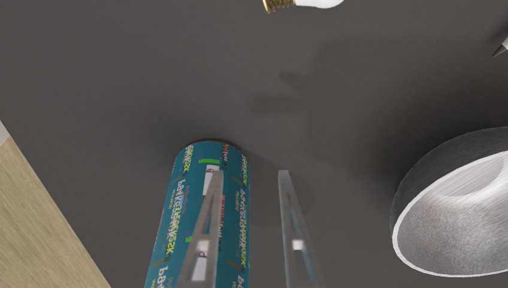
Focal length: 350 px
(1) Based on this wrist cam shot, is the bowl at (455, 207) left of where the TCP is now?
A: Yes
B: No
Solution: B
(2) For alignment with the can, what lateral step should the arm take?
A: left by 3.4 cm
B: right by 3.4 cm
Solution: A
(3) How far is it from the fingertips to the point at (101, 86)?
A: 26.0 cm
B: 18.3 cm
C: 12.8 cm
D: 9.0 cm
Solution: C
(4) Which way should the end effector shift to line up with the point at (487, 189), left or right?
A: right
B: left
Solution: A
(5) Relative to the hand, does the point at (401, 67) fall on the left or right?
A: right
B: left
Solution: A
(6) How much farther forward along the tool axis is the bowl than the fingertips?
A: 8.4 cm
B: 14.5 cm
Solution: A
